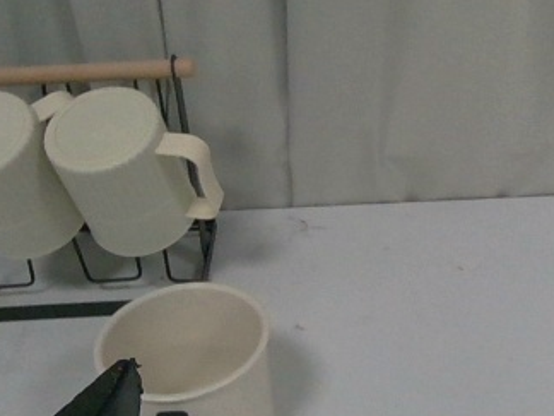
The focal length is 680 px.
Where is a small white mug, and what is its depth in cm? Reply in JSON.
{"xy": [113, 151], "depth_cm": 42.6}
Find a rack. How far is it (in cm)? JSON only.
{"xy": [161, 77], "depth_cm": 49.6}
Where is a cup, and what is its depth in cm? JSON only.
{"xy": [195, 338], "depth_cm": 42.8}
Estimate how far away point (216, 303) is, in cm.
41.1
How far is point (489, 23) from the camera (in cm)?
54.8
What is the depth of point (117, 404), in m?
0.09
